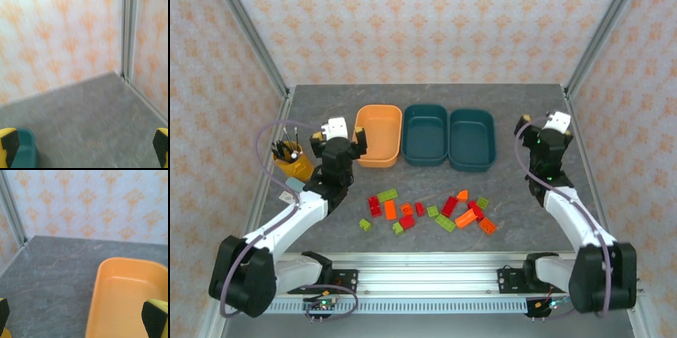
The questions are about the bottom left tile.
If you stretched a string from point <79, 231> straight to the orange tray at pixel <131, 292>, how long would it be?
29.4 centimeters
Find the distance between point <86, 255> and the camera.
46.7 centimeters
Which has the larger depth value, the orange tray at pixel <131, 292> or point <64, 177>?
point <64, 177>
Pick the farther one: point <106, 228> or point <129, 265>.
point <106, 228>
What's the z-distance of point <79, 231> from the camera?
53.3 centimeters
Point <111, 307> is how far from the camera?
31.8 centimeters
